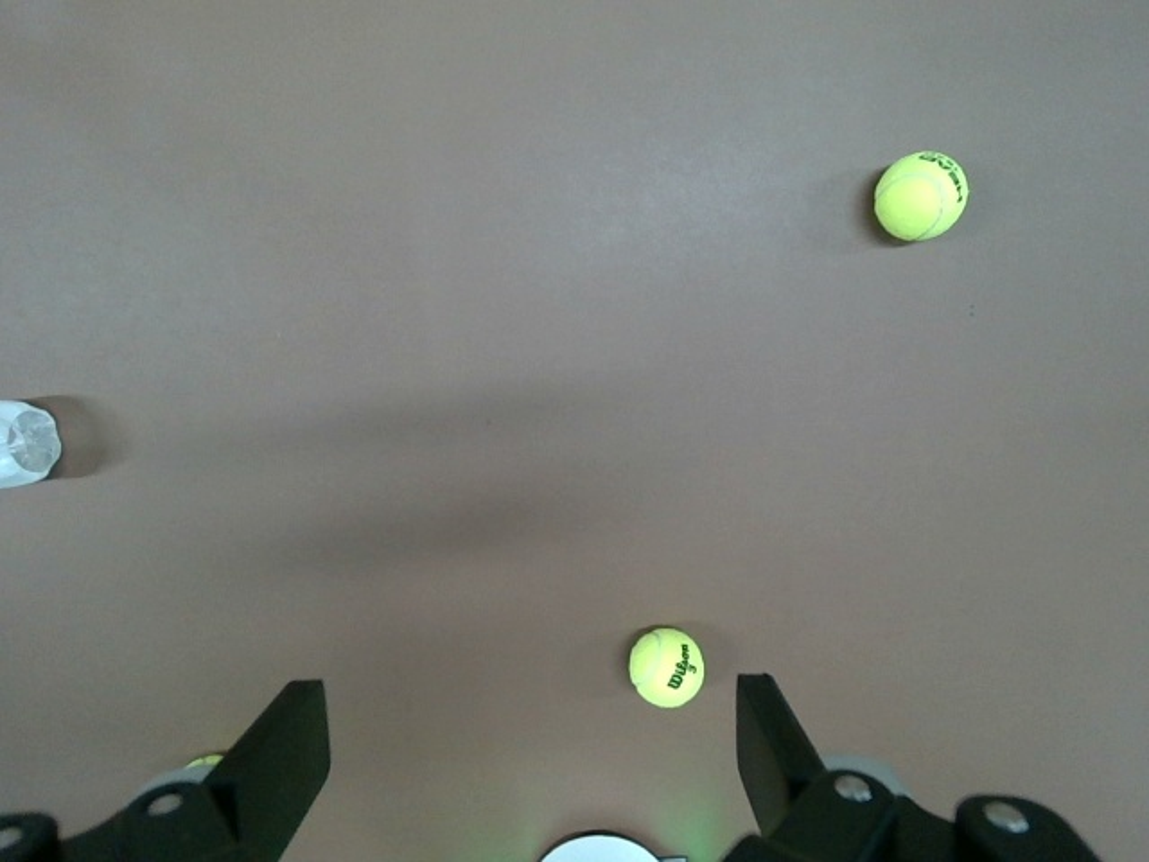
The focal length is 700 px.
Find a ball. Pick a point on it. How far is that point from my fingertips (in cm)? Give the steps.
Where the fingertips would meet: pixel (532, 686), depth ≈ 16.4 cm
Ball: pixel (923, 189), depth ≈ 52.3 cm
Forward = object depth - fingertip depth = 52.3 - 16.4 = 35.9 cm
Right of the fingertips ≈ 27.3 cm
Down from the fingertips ≈ -24.5 cm
Total distance = √(forward² + right² + down²) = √(35.9² + 27.3² + (-24.5)²) = 51.3 cm
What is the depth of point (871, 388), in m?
0.611
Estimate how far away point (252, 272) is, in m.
0.592
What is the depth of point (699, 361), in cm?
60.6
